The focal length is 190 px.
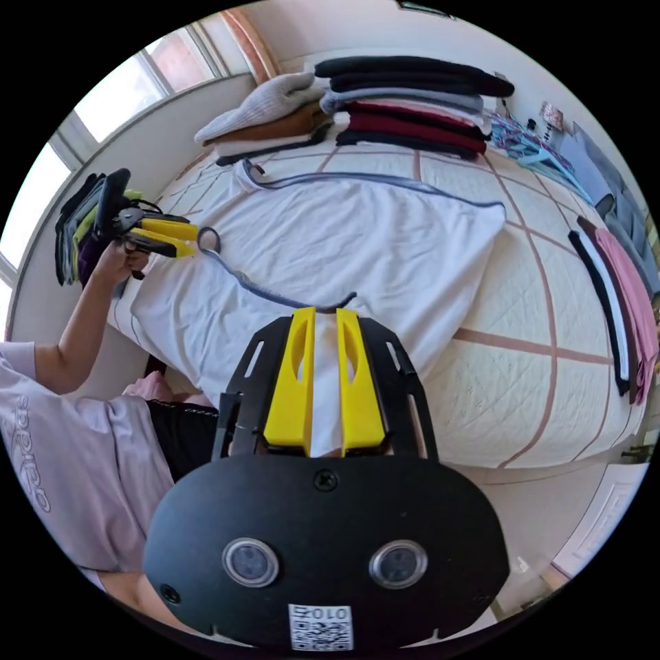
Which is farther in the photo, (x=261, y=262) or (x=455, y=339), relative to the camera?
(x=261, y=262)

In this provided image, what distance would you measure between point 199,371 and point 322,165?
1.287ft

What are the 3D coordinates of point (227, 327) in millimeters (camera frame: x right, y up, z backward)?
(-112, 12, -194)

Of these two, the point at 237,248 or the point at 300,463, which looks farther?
the point at 237,248

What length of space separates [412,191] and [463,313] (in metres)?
0.19

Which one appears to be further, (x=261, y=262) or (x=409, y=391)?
(x=261, y=262)

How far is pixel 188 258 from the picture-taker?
256mm

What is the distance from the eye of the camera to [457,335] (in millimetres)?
148

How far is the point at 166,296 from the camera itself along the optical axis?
0.25m

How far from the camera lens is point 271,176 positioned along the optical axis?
289 millimetres

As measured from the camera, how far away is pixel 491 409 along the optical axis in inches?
5.10

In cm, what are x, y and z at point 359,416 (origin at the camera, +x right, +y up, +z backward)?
(1.1, -2.8, -6.7)

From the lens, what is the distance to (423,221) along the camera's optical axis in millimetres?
184

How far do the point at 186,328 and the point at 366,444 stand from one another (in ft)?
0.88

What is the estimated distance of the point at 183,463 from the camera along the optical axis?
7.40 inches

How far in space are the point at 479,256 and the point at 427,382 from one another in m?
0.14

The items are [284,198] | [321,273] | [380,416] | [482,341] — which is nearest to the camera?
[380,416]

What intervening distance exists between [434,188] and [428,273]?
163 millimetres

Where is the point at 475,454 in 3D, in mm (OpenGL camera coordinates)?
(152, -122, -147)

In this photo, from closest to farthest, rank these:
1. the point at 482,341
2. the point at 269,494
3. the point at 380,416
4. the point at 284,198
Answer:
the point at 269,494 → the point at 380,416 → the point at 482,341 → the point at 284,198

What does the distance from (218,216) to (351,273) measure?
0.957 feet

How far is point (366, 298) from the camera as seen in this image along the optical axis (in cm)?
17.0

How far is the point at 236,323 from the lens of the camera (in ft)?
0.63
